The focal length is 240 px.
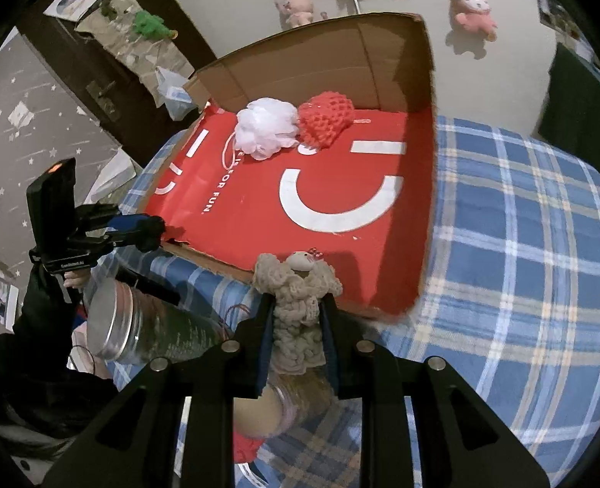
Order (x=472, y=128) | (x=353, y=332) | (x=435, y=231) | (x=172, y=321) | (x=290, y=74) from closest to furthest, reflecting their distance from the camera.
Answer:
1. (x=353, y=332)
2. (x=172, y=321)
3. (x=435, y=231)
4. (x=472, y=128)
5. (x=290, y=74)

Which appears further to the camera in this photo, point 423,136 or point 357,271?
point 423,136

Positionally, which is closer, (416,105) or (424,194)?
(424,194)

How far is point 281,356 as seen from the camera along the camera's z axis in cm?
10.7

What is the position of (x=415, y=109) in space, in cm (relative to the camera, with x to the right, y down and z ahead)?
(14.8, -16.9, 24.0)

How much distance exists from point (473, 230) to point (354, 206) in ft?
0.380

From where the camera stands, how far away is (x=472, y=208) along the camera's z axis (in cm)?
17.3

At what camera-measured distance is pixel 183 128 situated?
1090 millimetres

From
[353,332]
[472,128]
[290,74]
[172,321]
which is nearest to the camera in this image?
[353,332]

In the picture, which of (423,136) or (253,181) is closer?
(423,136)

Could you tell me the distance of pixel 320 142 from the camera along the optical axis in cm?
26.2

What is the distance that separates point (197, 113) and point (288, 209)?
1.274m

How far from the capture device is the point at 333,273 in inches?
5.30

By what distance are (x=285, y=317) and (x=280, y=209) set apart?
164 millimetres

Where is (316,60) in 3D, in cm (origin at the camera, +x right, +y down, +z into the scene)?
(2.2, -22.9, 23.2)

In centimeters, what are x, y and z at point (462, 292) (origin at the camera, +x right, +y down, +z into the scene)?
(12.6, 3.8, 14.9)

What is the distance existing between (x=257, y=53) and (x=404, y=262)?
0.314 m

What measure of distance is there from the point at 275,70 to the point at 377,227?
0.255 m

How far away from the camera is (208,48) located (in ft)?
3.290

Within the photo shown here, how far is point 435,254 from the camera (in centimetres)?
17.2

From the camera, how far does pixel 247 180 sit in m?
0.300

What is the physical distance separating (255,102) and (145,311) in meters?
0.267

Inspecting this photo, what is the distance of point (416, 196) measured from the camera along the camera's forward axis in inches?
7.53
